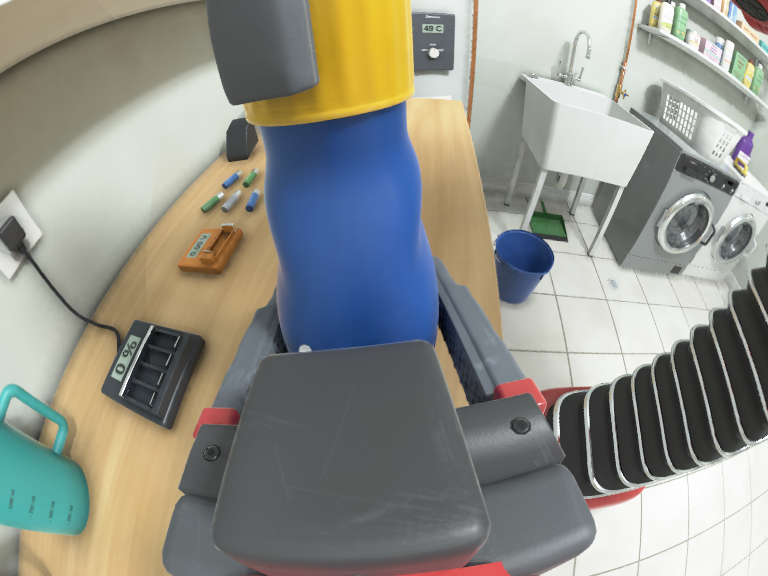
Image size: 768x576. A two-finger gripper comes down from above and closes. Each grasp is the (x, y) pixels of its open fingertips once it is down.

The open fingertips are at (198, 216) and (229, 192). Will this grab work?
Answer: Yes

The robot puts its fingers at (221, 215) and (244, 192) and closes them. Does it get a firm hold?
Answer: Yes

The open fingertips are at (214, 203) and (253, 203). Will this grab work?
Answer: No

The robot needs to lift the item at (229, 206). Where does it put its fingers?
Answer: [[216, 219], [248, 188]]

